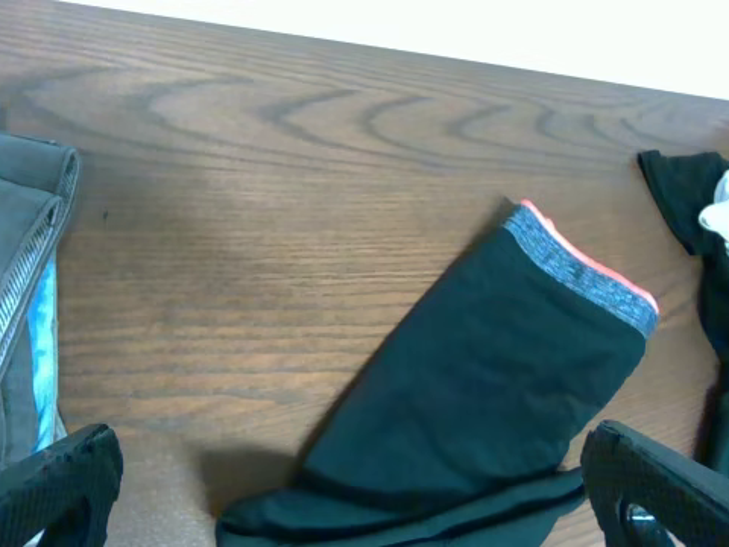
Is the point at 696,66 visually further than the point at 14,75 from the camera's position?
Yes

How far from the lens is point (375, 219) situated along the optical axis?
442mm

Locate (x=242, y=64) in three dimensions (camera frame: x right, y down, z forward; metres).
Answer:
(-0.112, -0.191, 0.447)

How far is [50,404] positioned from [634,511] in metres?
0.30

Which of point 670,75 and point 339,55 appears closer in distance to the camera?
point 339,55

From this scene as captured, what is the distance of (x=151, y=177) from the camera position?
1.219 feet

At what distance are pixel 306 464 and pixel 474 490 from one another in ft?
0.44

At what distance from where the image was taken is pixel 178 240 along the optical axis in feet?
1.19

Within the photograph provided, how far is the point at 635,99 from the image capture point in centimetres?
70.8

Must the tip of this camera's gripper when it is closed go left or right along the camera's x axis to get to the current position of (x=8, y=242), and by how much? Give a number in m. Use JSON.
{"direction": "left", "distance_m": 0.180}

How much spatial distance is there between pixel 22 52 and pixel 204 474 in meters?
0.34

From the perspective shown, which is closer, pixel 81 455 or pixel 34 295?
pixel 81 455

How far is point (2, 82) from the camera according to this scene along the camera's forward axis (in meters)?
0.35

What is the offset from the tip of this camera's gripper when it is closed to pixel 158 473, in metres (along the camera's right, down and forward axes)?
(-0.125, 0.090, 0.205)

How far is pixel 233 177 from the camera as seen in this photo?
0.40 m

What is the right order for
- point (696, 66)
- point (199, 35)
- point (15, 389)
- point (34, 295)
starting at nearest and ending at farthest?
1. point (15, 389)
2. point (34, 295)
3. point (199, 35)
4. point (696, 66)

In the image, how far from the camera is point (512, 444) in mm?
404

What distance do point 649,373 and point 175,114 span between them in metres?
0.52

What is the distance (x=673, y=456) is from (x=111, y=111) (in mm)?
418

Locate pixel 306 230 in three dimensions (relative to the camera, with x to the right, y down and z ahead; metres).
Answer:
(-0.049, -0.036, 0.409)

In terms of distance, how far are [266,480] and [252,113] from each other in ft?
0.98

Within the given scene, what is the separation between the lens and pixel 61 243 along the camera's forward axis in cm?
32.7

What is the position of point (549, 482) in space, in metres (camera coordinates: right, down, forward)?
(0.149, 0.169, 0.399)

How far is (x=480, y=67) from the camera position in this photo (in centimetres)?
58.9

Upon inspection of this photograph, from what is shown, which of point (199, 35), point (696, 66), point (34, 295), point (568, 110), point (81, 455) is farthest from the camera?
point (696, 66)

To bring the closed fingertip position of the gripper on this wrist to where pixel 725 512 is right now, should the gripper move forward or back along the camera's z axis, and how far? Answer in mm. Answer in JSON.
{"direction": "back", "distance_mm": 33}

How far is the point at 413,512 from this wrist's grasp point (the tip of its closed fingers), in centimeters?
28.9
